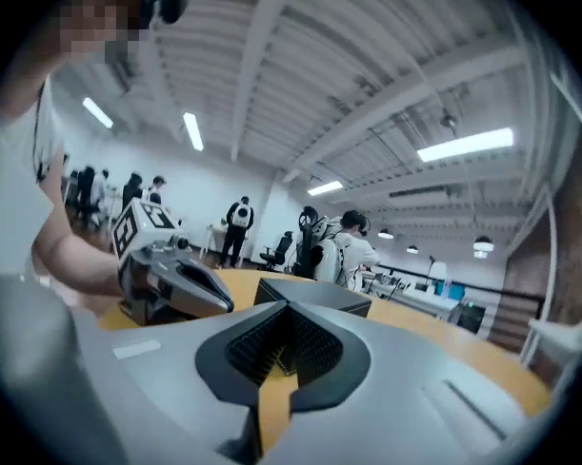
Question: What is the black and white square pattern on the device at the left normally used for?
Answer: Letting a camera track its position

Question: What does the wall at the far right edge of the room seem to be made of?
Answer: It seems to be made of reddish-brown brick.

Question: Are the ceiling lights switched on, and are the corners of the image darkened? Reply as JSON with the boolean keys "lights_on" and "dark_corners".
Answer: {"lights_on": true, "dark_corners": true}

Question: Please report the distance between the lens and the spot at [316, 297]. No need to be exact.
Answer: About 0.23m.

